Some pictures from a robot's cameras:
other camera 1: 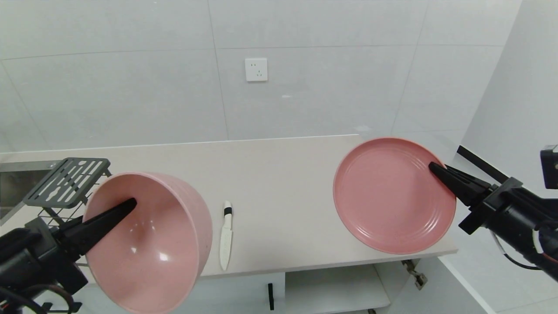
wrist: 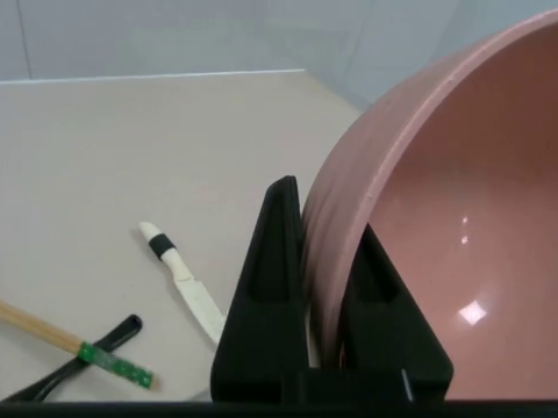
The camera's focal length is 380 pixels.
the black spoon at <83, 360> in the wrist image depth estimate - 32.9 centimetres
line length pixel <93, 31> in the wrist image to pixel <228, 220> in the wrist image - 43.2 centimetres
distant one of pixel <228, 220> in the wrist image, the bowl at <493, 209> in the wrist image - Pixel <228, 220> in the wrist image
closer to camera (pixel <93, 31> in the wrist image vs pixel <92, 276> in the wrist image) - Pixel <92, 276> in the wrist image
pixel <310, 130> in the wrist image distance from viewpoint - 77.1 centimetres
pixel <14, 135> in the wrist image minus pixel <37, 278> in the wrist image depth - 15.6 centimetres
